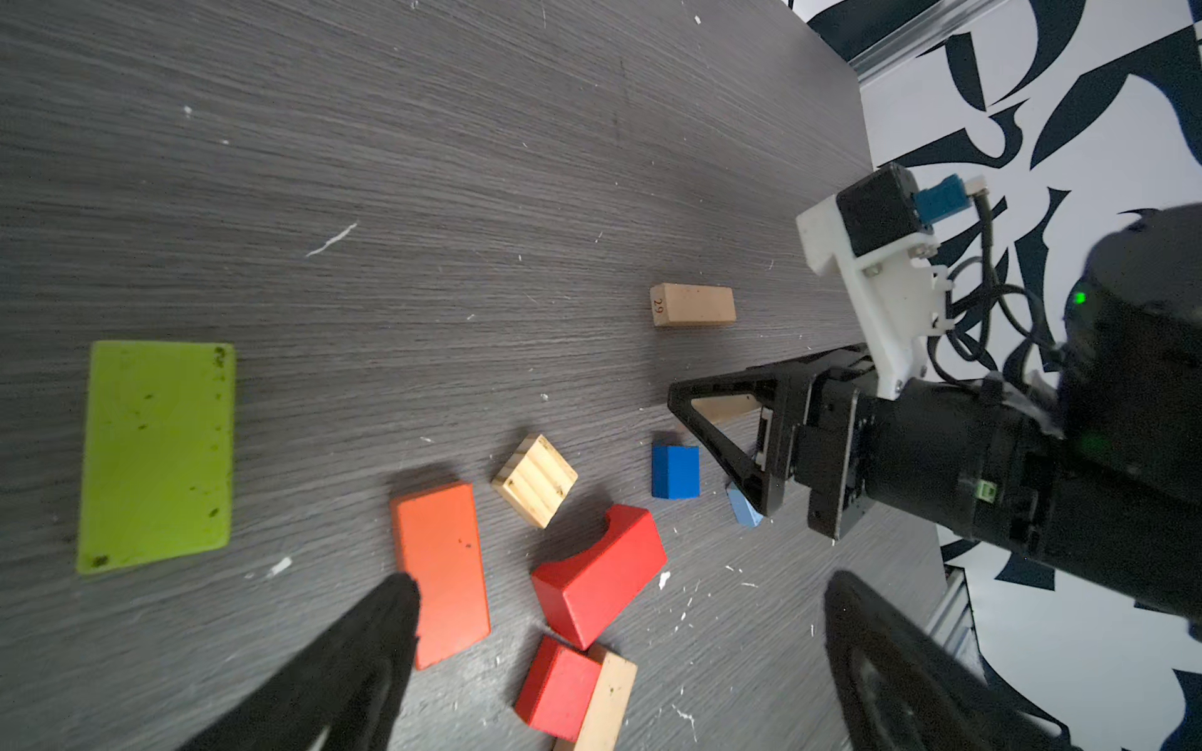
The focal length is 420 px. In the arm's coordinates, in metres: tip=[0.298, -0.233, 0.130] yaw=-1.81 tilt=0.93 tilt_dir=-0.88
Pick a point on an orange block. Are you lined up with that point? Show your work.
Orange block: pixel (436, 533)
Going straight down, the gripper lands at: (454, 541)
Gap right in the picture ≈ -0.007 m
Gap up in the picture ≈ 0.003 m
Picture right, in the arm's axes = (cos(yaw), sin(yaw)) = (cos(-1.81), sin(-1.81)) = (-0.237, -0.972)
Picture up, in the arm's axes = (-sin(yaw), cos(yaw)) = (0.972, -0.237)
Move = gap right · picture right + gap up · picture up = -0.007 · (-0.237, -0.972) + 0.003 · (0.972, -0.237) = (0.005, 0.006) m
Target = tip + move = (0.298, -0.233) + (0.005, 0.006) = (0.303, -0.227) m
Distance to move = √(0.005² + 0.006²) = 0.008 m
Lined up (within 0.02 m)? 0.008 < 0.02, so yes
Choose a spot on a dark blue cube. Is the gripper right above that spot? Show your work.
Dark blue cube: pixel (673, 460)
Going straight down, the gripper lands at: (454, 541)
Gap right in the picture ≈ 0.130 m
Gap up in the picture ≈ 0.031 m
Picture right, in the arm's axes = (cos(yaw), sin(yaw)) = (cos(-1.81), sin(-1.81)) = (-0.237, -0.972)
Picture up, in the arm's axes = (-sin(yaw), cos(yaw)) = (0.972, -0.237)
Move = gap right · picture right + gap up · picture up = 0.130 · (-0.237, -0.972) + 0.031 · (0.972, -0.237) = (-0.001, -0.134) m
Target = tip + move = (0.298, -0.233) + (-0.001, -0.134) = (0.297, -0.367) m
Distance to move = √((-0.001)² + (-0.134)²) = 0.134 m
Lined up (within 0.02 m)? 0.134 ≥ 0.02, so no
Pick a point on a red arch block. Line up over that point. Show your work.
Red arch block: pixel (586, 587)
Going straight down, the gripper lands at: (454, 541)
Gap right in the picture ≈ 0.057 m
Gap up in the picture ≈ -0.023 m
Picture right, in the arm's axes = (cos(yaw), sin(yaw)) = (cos(-1.81), sin(-1.81)) = (-0.237, -0.972)
Picture up, in the arm's axes = (-sin(yaw), cos(yaw)) = (0.972, -0.237)
Move = gap right · picture right + gap up · picture up = 0.057 · (-0.237, -0.972) + (-0.023) · (0.972, -0.237) = (-0.036, -0.050) m
Target = tip + move = (0.298, -0.233) + (-0.036, -0.050) = (0.262, -0.283) m
Distance to move = √((-0.036)² + (-0.050)²) = 0.062 m
Already lined up (within 0.02 m)? 0.062 ≥ 0.02, so no
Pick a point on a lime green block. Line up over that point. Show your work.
Lime green block: pixel (160, 387)
Going straight down, the gripper lands at: (454, 541)
Gap right in the picture ≈ -0.091 m
Gap up in the picture ≈ 0.050 m
Picture right, in the arm's axes = (cos(yaw), sin(yaw)) = (cos(-1.81), sin(-1.81)) = (-0.237, -0.972)
Picture up, in the arm's axes = (-sin(yaw), cos(yaw)) = (0.972, -0.237)
Move = gap right · picture right + gap up · picture up = -0.091 · (-0.237, -0.972) + 0.050 · (0.972, -0.237) = (0.070, 0.077) m
Target = tip + move = (0.298, -0.233) + (0.070, 0.077) = (0.368, -0.156) m
Distance to move = √(0.070² + 0.077²) = 0.104 m
Already lined up (within 0.02 m)? 0.104 ≥ 0.02, so no
